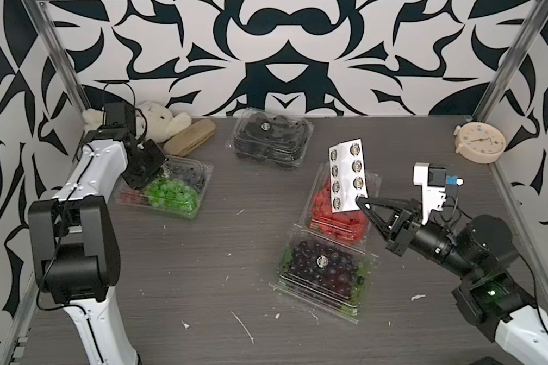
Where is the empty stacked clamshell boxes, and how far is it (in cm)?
(260, 132), 109.0 cm
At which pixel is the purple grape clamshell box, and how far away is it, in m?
(334, 277), 0.842 m
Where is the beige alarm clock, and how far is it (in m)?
(476, 142), 1.139 m
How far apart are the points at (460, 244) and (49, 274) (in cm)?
55.8
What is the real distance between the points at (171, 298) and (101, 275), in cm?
40.4
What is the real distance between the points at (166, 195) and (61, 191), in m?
0.410
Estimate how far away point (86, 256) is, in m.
0.529
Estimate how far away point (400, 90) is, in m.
1.210
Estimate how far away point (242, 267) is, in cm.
93.4
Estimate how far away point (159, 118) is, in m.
1.123
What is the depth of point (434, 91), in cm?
120.5
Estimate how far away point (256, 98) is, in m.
1.229
